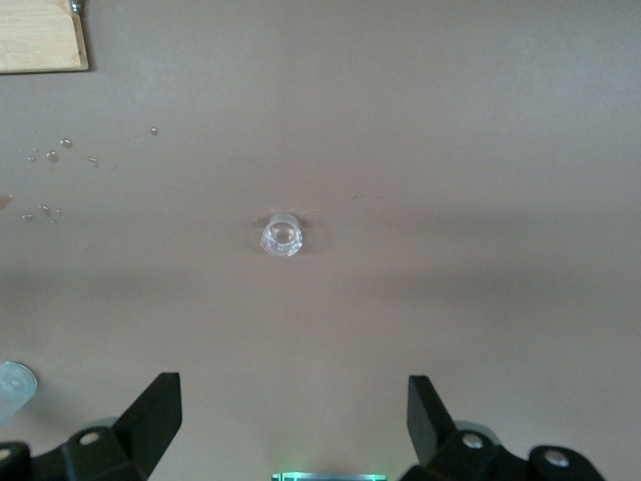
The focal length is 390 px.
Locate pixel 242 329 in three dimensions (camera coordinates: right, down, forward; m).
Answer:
(-0.120, 0.130, 0.580)

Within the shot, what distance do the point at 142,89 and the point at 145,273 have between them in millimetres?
248

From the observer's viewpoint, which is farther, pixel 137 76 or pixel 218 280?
pixel 218 280

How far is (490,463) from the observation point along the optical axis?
97 mm

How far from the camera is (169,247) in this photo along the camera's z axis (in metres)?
0.54

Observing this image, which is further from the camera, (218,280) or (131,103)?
(218,280)

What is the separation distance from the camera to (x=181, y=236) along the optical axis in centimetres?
53.9

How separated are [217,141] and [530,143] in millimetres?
407

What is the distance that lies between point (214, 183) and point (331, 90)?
0.19 metres

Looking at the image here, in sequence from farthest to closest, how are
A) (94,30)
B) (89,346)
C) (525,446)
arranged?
(525,446)
(89,346)
(94,30)

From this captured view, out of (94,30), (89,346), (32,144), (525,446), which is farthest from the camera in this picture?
(525,446)

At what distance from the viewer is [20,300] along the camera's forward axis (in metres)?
0.57

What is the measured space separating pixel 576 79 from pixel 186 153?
50.3 cm

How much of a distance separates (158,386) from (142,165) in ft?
1.46

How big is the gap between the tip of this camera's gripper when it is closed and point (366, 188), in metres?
0.39

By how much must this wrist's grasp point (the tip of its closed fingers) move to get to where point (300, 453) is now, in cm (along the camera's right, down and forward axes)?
(-2.6, 29.5, 48.3)

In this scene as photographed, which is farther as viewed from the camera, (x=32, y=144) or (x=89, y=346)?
(x=89, y=346)

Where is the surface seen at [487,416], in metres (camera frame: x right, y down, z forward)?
(0.266, 0.283, 0.625)

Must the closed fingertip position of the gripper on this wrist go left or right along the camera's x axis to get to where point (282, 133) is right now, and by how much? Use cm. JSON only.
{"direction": "left", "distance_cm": 4.1}

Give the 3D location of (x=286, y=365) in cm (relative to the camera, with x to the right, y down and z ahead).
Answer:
(-5.6, 19.0, 59.8)

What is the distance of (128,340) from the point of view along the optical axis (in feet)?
1.92

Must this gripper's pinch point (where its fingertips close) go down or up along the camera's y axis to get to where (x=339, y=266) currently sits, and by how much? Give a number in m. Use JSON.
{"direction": "up", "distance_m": 0.026}

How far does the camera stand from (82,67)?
0.47 metres

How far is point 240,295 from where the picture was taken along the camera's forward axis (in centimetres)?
56.4

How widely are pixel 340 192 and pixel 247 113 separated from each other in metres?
0.16

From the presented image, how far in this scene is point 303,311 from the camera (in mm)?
571

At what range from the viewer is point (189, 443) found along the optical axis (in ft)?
2.10
